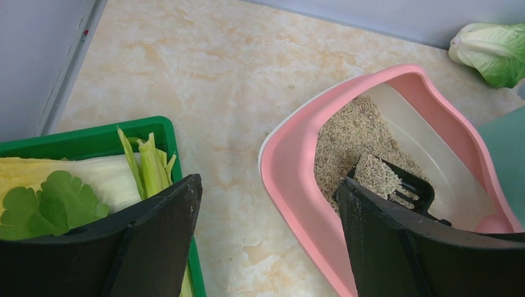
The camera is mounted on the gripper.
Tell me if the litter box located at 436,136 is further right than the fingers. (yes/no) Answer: Yes.
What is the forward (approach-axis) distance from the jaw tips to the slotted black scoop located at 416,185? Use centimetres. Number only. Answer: 13.3
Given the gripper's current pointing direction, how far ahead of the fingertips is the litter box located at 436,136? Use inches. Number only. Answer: 7.8
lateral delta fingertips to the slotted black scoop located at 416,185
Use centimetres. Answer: right 22.3
